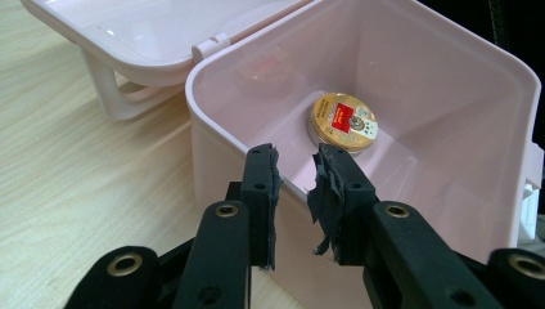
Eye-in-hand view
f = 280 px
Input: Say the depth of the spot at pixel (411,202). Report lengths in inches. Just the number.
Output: 10.6
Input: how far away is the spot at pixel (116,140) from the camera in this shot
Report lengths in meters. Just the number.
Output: 0.240
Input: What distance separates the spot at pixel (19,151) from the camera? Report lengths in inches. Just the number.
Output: 8.5
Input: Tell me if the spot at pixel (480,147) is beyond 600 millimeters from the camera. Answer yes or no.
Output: No
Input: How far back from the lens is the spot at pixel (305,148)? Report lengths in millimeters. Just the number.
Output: 279
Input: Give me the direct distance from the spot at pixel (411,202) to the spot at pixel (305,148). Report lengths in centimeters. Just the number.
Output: 11.6
